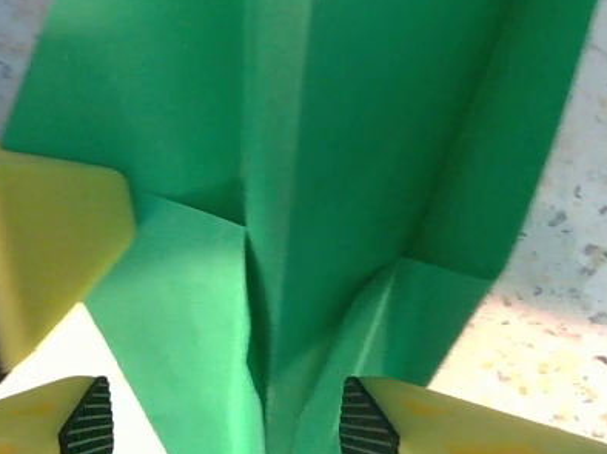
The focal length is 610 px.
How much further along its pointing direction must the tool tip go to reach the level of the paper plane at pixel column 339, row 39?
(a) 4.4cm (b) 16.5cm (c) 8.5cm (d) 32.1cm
(a)
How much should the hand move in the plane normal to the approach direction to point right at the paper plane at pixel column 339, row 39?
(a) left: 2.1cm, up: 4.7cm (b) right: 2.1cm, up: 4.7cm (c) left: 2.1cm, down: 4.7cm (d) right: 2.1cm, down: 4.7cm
(b)
